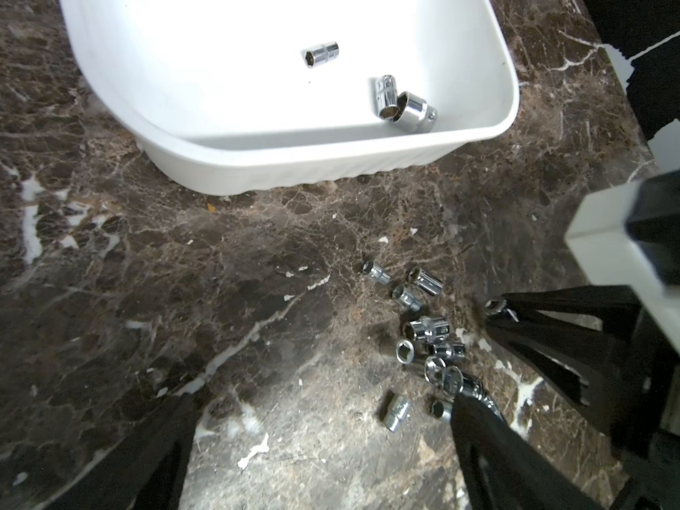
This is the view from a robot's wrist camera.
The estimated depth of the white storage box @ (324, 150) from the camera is 12.5cm.
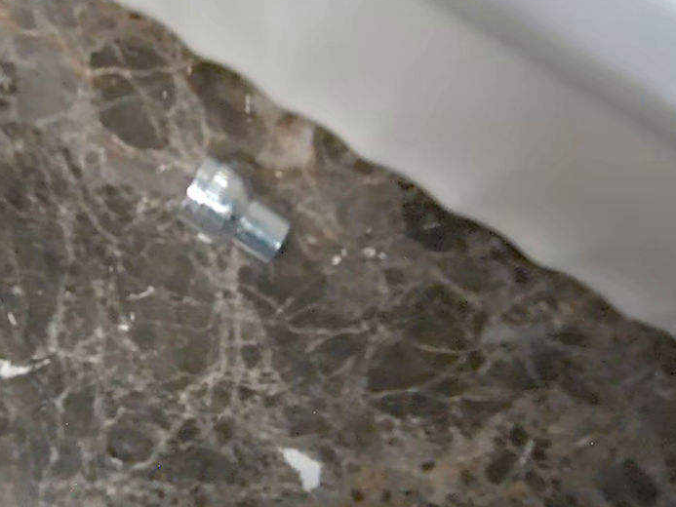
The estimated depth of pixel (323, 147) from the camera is 12.0cm.
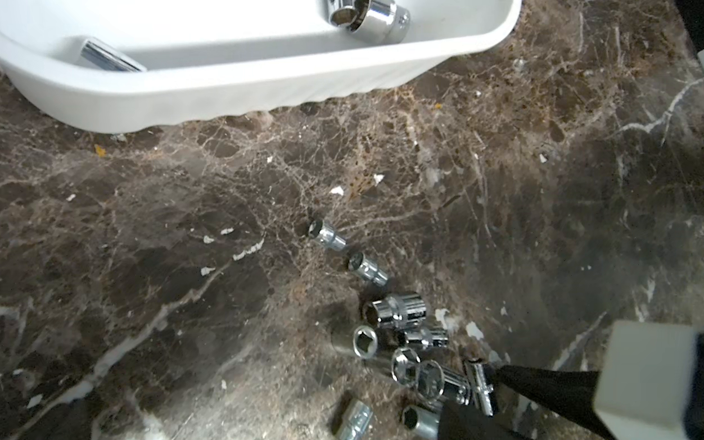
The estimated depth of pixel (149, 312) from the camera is 14.2cm.
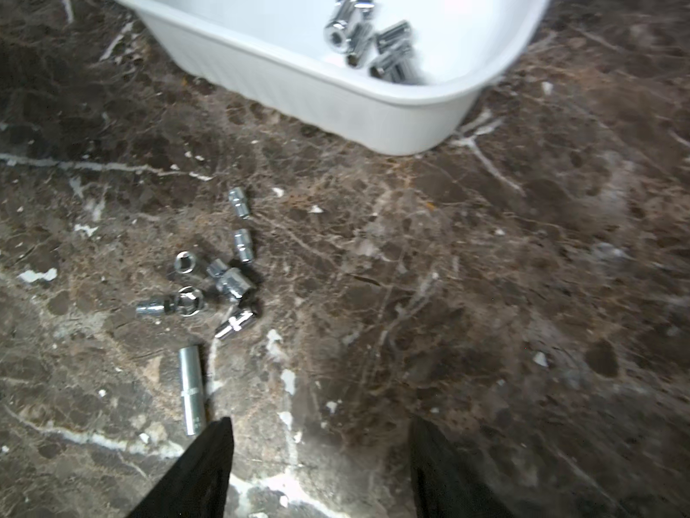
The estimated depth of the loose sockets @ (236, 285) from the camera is 16.3cm.
